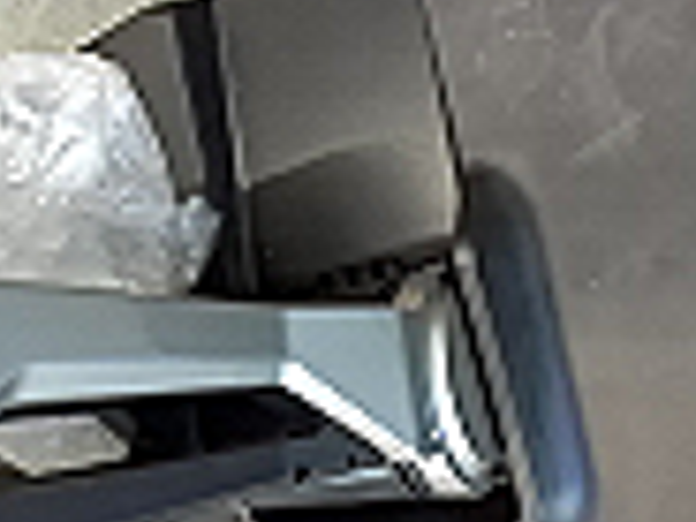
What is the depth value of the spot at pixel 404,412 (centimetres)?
32.8 centimetres.
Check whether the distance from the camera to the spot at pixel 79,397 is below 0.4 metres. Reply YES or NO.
YES.
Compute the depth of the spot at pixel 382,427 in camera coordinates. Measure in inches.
12.4 inches.
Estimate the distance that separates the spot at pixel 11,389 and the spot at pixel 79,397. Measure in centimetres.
2.3 centimetres.
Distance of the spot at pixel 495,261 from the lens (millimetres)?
370 millimetres.
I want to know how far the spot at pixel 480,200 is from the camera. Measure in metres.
0.384 metres.
